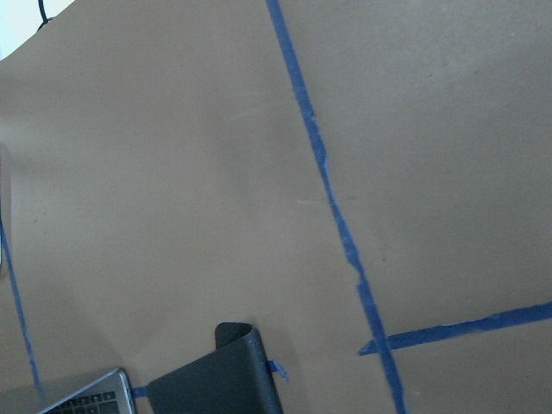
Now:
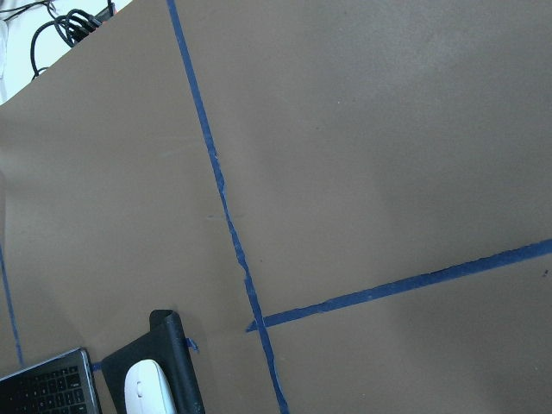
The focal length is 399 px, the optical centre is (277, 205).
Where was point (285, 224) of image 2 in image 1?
[422, 210]
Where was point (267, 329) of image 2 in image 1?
[393, 352]
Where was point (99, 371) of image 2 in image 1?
[144, 398]
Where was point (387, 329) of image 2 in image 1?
out of view
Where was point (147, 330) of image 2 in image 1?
[213, 349]
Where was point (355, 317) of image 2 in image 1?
[537, 340]
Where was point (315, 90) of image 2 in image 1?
[471, 21]
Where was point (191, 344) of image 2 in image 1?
[276, 369]
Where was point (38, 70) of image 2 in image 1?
[47, 17]
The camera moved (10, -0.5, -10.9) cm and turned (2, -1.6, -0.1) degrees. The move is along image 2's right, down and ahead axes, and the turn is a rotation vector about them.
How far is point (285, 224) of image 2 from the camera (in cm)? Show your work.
Match in image 1: (422, 210)
Lens distortion: small
Without the rotation = (422, 210) rotated by (-2, 1.6, 0.1) degrees = (435, 224)
Parallax in x = 435 − 285 = 150 px
Pixels from centre = 435 − 277 = 158 px
Depth = (focal length × move right − pixels from centre × move ahead) / parallax = (399 × 10 − 158 × (-10.9)) / 150 = (3990 − (-1722.2)) / 150 = 5712.2 / 150 = 38.1 cm
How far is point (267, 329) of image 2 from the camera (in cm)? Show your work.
Match in image 1: (393, 352)
Lens distortion: small
Without the rotation = (393, 352) rotated by (-2, 1.6, 0.1) degrees = (407, 370)
Parallax in x = 407 − 267 = 140 px
Pixels from centre = 407 − 277 = 130 px
Depth = (focal length × move right − pixels from centre × move ahead) / parallax = (399 × 10 − 130 × (-10.9)) / 140 = (3990 − (-1417)) / 140 = 5407 / 140 = 38.6 cm
